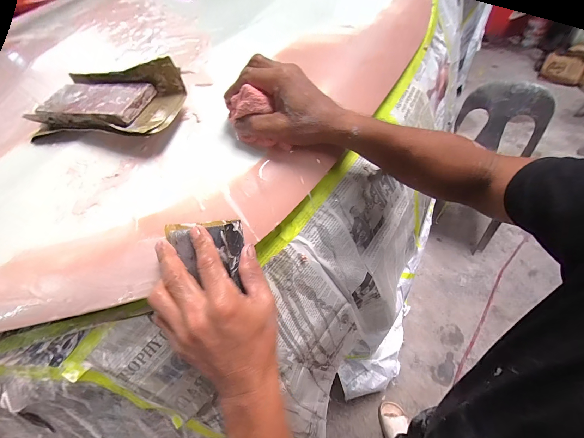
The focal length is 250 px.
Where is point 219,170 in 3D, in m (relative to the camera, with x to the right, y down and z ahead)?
(-0.089, -0.060, 0.304)

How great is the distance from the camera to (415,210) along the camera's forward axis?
1.972 ft

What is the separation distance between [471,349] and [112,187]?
4.875 feet

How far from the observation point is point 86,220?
305 mm

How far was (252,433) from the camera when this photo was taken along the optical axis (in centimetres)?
20.3

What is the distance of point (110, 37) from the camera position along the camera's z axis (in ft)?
1.767

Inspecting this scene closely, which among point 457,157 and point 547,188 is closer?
point 547,188

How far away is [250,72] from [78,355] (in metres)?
0.409

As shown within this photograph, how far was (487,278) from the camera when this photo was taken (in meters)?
1.356

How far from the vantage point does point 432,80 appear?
0.523m

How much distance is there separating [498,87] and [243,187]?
64.33 inches

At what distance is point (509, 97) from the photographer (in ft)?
3.818

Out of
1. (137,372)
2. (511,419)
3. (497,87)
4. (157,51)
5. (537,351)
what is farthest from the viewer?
(497,87)

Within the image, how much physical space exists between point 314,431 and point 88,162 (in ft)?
2.060

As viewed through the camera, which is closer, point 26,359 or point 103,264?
point 103,264

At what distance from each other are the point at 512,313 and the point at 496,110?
3.299ft

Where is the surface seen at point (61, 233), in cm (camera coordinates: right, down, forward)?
(-28.3, 1.8, 30.2)

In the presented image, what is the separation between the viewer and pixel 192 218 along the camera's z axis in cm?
28.4

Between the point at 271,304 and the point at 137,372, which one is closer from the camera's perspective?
the point at 271,304

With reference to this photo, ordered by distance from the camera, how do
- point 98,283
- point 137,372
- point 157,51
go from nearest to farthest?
point 98,283
point 137,372
point 157,51

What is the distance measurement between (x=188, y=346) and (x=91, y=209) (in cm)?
22.5

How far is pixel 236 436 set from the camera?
0.209 m

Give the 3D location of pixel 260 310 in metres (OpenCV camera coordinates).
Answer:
(-0.030, 0.086, 0.233)
